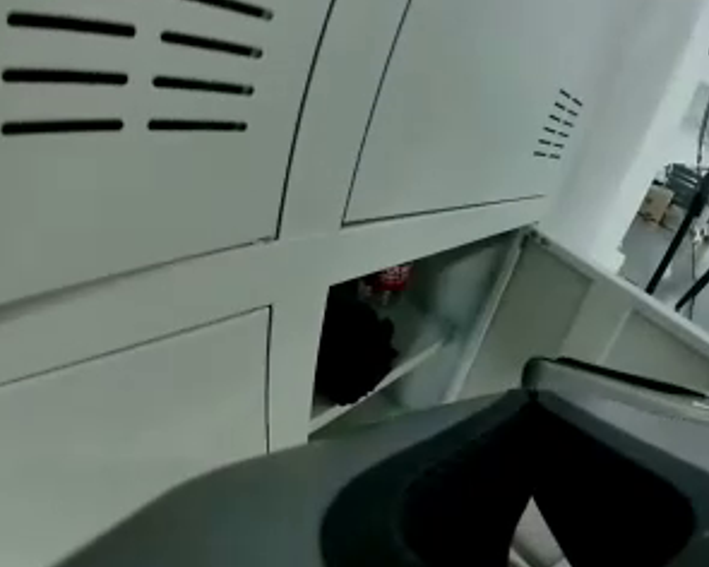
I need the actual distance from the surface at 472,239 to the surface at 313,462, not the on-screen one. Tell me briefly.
It's about 20.4 cm.

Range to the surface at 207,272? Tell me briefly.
The camera is 13.3 cm from the surface at 207,272.

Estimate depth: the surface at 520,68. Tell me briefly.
Approximately 17.0 cm.

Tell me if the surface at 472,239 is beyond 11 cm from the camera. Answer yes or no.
yes

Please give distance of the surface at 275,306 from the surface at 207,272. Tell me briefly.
~3.7 cm

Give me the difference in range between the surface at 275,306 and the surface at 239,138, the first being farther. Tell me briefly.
5.3 cm behind.

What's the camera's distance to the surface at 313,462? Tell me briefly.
It's roughly 8.1 cm from the lens.

